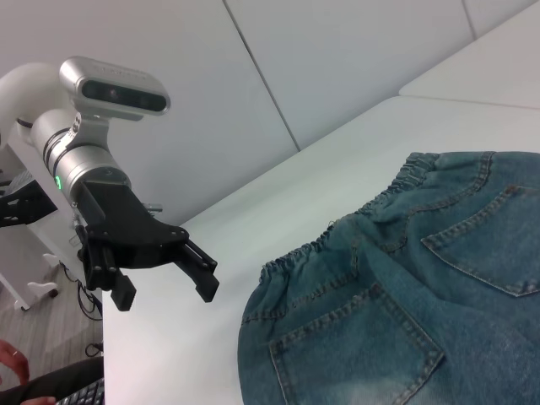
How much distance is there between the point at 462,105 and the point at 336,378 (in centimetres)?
48.0

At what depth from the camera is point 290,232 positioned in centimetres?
64.5

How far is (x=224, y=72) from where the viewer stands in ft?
2.641

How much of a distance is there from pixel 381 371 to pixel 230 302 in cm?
23.5

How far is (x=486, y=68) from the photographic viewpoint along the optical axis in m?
0.804

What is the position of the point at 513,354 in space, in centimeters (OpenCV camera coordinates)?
(14.8, 9.4, 32.2)

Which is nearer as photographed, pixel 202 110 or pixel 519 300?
pixel 519 300

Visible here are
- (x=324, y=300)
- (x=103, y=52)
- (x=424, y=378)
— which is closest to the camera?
(x=424, y=378)

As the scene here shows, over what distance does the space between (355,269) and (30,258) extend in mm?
2984

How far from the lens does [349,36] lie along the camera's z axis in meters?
0.851

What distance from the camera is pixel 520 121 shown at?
1.979 feet

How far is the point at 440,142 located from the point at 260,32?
0.333m

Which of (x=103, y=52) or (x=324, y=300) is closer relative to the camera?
(x=324, y=300)

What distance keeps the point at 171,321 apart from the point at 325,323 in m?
0.225

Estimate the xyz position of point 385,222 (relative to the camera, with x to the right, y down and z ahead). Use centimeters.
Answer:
(11.2, 1.9, 52.3)

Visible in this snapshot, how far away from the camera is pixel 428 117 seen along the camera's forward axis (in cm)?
75.0

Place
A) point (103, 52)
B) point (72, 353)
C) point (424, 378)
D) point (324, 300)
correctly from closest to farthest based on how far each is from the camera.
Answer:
point (424, 378), point (324, 300), point (103, 52), point (72, 353)

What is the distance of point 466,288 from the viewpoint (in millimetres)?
403

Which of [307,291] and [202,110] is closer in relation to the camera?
[307,291]

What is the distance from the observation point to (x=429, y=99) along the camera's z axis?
80.9 centimetres

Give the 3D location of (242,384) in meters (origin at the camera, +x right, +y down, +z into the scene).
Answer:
(-0.028, 0.153, 0.437)

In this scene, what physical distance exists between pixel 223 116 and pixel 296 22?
0.188 metres

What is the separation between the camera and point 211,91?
81.0cm
